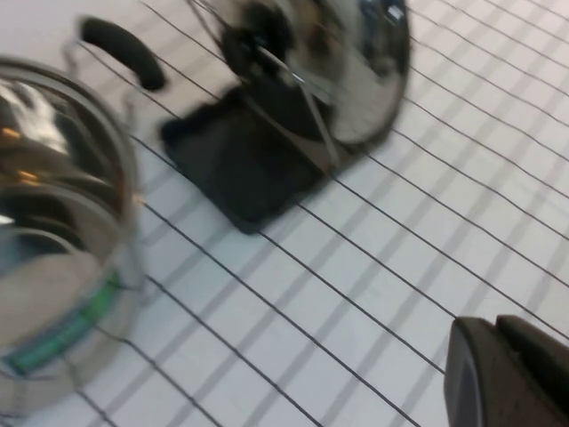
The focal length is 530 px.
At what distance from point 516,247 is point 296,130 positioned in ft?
0.773

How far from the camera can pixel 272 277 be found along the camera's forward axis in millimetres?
456

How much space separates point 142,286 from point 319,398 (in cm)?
16.0

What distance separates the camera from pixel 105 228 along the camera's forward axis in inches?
17.92

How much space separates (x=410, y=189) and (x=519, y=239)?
0.361 feet

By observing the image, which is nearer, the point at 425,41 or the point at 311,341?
the point at 311,341

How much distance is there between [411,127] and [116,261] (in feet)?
1.200

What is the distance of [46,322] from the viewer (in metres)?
0.295

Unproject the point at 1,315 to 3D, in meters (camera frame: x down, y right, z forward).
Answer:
(0.077, -0.220, 0.416)

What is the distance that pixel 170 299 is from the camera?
0.436m

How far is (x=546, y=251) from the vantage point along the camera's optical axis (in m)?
0.498

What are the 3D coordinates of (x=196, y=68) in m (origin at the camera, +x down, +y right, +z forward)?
(-0.164, -0.098, 0.594)

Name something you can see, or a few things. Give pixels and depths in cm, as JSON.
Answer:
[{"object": "lid", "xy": [356, 72], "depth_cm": 40.0}]

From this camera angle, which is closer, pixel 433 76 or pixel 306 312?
pixel 306 312

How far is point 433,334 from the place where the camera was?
1.442 ft

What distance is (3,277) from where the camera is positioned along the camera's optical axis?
433mm

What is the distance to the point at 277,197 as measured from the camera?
1.648 feet

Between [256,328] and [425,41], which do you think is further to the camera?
[425,41]
